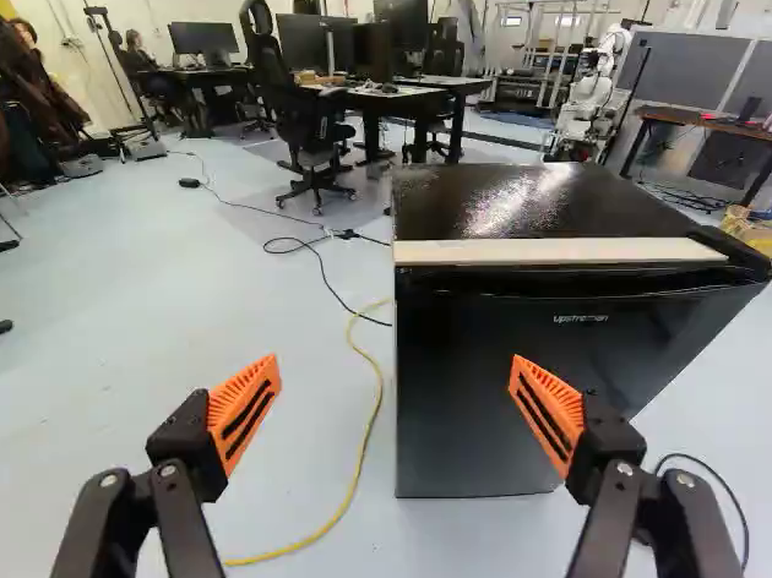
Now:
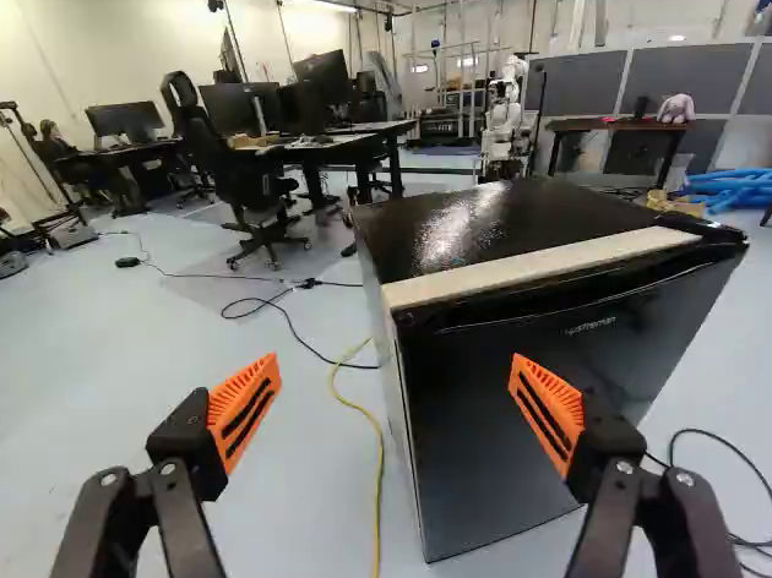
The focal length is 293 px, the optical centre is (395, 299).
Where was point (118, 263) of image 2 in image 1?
[180, 182]
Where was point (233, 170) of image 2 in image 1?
[294, 108]
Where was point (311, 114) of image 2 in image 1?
[382, 58]
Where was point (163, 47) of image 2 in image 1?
out of view
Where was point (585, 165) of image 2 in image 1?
[668, 163]
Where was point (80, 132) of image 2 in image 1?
[161, 47]
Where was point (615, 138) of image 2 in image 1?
[710, 140]
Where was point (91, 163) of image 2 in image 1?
[167, 80]
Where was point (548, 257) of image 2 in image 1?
[564, 246]
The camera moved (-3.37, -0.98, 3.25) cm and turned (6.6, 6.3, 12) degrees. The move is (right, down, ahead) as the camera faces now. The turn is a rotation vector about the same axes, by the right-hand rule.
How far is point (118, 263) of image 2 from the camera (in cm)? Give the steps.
Match in image 1: (180, 182)
Lens distortion: small
Without the rotation = (180, 182) rotated by (-6.6, -6.3, -12) degrees = (116, 263)
Disparity in x = 116 − 118 = -2 px, too small to triangulate
Estimated depth ≈ 255.3 cm
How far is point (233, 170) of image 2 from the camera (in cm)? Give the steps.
Match in image 1: (294, 108)
Lens distortion: small
Without the rotation = (294, 108) rotated by (-6.6, -6.3, -12) degrees = (230, 172)
Disparity in x = 230 − 233 = -3 px, too small to triangulate
Estimated depth ≈ 174.2 cm
